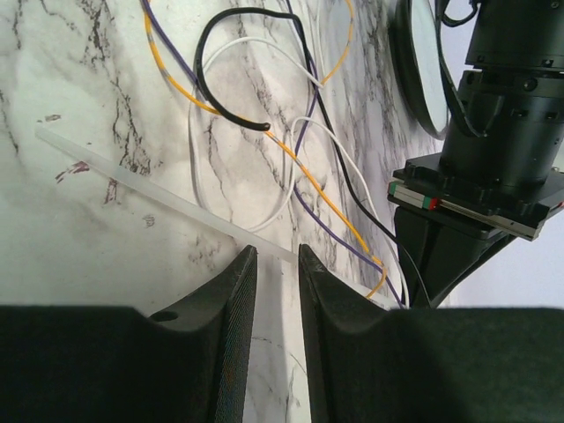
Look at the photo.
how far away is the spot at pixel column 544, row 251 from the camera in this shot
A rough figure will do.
56 cm
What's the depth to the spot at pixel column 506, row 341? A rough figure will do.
3 cm
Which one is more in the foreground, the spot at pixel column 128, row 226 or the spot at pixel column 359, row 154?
the spot at pixel column 128, row 226
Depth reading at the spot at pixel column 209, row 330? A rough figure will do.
6 cm
